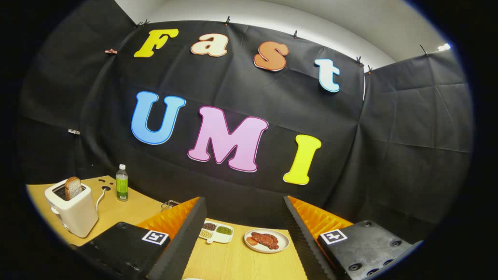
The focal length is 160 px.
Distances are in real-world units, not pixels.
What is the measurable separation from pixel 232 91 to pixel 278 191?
0.642 meters

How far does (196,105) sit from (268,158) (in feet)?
1.572

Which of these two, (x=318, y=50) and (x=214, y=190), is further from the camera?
(x=318, y=50)

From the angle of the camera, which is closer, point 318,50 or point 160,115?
point 160,115

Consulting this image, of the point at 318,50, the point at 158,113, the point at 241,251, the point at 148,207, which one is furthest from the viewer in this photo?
the point at 318,50

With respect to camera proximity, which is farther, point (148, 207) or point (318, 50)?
point (318, 50)

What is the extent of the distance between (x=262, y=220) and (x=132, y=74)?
1298 millimetres

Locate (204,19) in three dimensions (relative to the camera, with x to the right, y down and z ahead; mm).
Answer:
(-355, -1091, 857)

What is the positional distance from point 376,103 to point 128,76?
5.491 feet

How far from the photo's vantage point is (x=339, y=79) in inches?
33.56

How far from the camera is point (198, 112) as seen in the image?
2.513ft

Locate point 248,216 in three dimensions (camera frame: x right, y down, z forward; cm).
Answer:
(-0.1, 46.2, 74.4)

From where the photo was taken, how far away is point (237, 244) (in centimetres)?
49.8

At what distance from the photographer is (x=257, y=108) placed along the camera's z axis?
0.794 meters

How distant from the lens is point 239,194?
74.9cm

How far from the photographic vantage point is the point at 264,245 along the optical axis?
0.497m

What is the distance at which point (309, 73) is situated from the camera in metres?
0.836

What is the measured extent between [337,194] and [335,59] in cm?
104.8

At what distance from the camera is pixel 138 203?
57.3 centimetres

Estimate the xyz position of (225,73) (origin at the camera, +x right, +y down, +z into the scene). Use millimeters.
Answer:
(-129, -417, 793)

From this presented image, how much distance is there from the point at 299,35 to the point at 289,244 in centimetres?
149.2

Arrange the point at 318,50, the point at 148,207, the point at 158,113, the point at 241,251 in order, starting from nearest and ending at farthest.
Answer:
the point at 241,251
the point at 148,207
the point at 158,113
the point at 318,50

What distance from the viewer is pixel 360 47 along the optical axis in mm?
964
